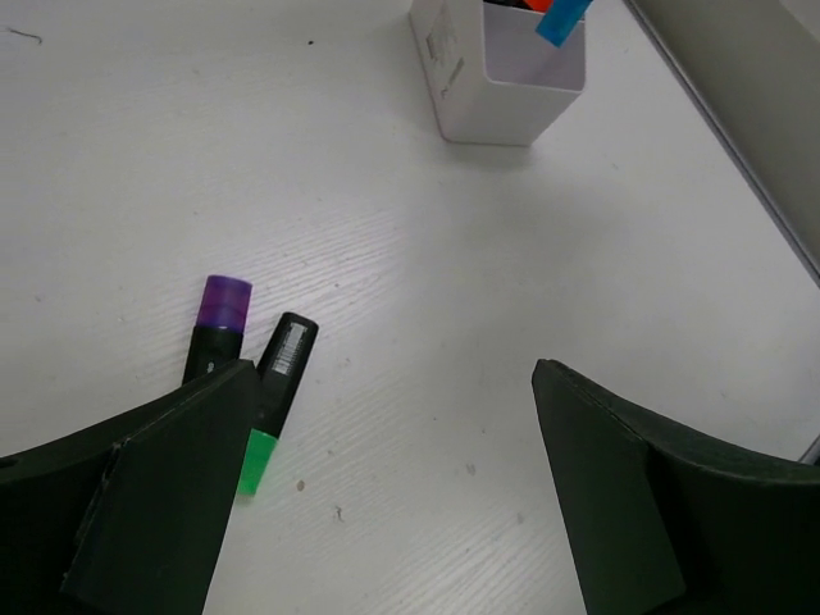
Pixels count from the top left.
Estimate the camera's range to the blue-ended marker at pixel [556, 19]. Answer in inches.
Around 12.3 in.
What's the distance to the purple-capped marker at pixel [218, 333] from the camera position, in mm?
Around 277 mm.
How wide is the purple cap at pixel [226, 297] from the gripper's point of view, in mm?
Around 24 mm.
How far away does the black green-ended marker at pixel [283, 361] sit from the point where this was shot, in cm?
Around 28.9 cm.
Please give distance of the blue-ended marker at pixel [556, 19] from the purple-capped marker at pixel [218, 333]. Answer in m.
Around 0.281 m.
